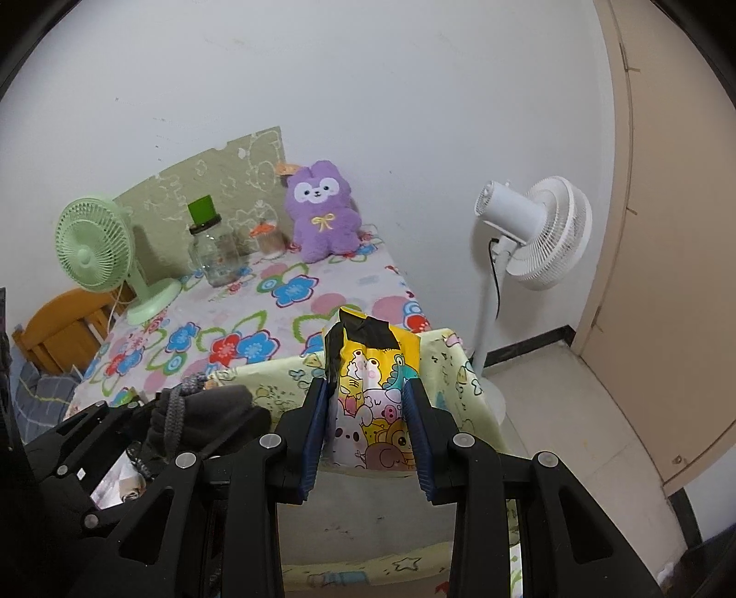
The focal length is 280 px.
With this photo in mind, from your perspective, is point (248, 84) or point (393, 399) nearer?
point (393, 399)

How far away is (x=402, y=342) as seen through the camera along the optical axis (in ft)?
0.451

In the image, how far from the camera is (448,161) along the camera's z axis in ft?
1.994

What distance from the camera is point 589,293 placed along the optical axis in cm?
93.1

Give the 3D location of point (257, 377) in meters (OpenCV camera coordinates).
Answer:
(-0.084, 0.048, 0.204)

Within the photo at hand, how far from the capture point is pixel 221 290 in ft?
1.744

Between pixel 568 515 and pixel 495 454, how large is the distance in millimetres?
31

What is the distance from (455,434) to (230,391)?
0.348 ft

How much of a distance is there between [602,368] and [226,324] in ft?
4.524

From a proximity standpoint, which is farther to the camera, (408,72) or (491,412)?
(408,72)

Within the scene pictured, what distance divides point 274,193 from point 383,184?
258 millimetres

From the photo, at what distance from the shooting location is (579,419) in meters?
0.846

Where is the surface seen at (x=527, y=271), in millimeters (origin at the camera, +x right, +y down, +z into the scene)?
(363, -98, 558)

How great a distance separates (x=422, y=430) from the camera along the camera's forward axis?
0.281ft

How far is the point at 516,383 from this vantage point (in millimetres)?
1063

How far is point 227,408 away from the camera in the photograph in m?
0.119

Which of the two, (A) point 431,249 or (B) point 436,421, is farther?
(A) point 431,249

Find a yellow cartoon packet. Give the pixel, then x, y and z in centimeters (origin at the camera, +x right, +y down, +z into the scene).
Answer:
(373, 396), at (0.3, 3.2, 11.0)
